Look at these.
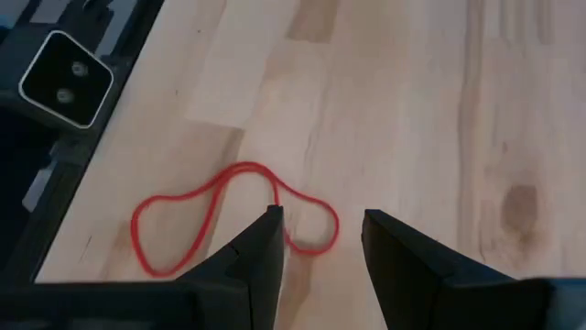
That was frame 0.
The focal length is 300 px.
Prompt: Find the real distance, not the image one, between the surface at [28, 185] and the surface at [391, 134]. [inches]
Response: The 3D distance between the surface at [28, 185] and the surface at [391, 134] comes to 8.8 inches.

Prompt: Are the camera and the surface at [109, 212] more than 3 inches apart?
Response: Yes.

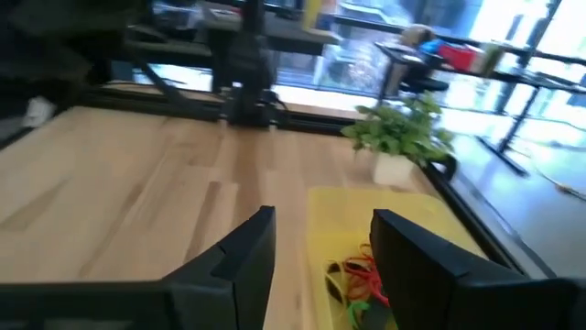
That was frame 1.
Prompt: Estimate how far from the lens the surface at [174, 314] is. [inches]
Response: Seen from the camera, the surface at [174, 314] lies at a depth of 1.4 inches.

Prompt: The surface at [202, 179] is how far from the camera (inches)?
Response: The surface at [202, 179] appears at a camera distance of 18.4 inches.

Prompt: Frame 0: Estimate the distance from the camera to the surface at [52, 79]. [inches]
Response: From where the picture was taken, the surface at [52, 79] is about 6.1 inches away.

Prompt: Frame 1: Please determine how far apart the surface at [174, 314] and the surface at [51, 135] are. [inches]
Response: The surface at [174, 314] and the surface at [51, 135] are 24.8 inches apart.

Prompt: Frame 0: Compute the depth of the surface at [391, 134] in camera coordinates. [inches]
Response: The estimated depth of the surface at [391, 134] from the camera is 6.7 inches.

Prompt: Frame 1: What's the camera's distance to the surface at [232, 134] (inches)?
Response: The surface at [232, 134] sits 24.2 inches from the camera.

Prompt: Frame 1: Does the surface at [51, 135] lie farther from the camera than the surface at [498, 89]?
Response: No.

